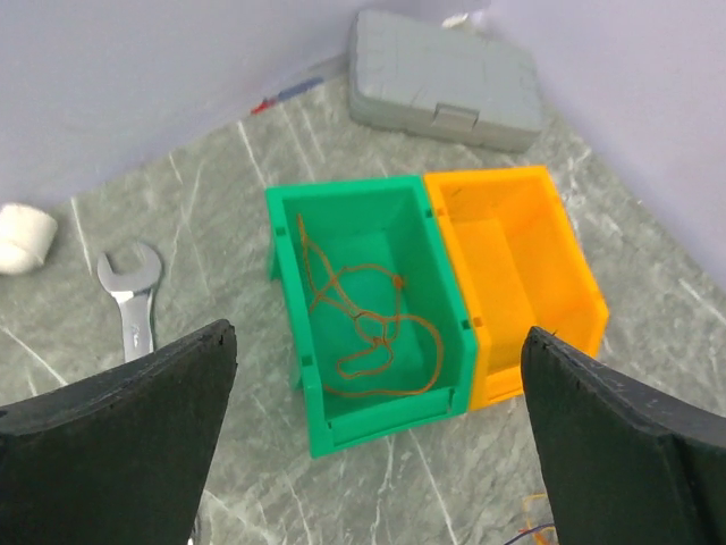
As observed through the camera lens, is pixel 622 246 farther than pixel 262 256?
Yes

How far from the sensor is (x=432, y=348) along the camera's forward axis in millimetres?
381

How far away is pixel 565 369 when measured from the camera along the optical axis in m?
0.106

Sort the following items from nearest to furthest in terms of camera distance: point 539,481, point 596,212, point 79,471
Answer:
point 79,471 < point 539,481 < point 596,212

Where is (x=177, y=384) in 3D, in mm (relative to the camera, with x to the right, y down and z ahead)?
(-41, 25, 111)

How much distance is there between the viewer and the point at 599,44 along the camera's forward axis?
0.521 meters

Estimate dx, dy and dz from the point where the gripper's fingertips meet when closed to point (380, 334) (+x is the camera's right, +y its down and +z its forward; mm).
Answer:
(10, 32, 253)

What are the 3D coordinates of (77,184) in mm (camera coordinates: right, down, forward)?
(-219, -68, 392)

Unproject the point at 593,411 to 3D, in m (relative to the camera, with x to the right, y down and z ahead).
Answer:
(0.044, 0.027, 0.090)

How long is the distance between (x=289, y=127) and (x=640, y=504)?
44.3cm

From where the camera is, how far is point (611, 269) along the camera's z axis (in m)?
0.491

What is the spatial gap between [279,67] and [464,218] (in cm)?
21.7

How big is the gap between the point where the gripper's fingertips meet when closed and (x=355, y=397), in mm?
241

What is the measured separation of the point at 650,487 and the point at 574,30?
1.933 feet

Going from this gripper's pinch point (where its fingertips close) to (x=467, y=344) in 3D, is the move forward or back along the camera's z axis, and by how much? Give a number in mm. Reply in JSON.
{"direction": "forward", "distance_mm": 184}

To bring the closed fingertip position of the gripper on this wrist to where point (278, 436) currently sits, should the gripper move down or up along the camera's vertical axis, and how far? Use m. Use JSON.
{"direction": "down", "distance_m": 0.100}

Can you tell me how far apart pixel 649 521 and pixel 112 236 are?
1.308ft

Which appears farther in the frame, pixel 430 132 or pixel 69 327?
pixel 430 132

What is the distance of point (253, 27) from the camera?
39.0 cm

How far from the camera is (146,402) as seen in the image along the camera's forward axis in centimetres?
9.9

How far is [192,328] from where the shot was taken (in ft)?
1.225

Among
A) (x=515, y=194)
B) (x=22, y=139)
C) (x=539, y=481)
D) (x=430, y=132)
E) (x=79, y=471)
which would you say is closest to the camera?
(x=79, y=471)

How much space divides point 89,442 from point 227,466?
28.7 cm

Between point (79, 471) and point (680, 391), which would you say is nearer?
point (79, 471)

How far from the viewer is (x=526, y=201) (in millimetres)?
428

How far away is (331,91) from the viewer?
1.618ft

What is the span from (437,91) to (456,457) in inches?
12.92
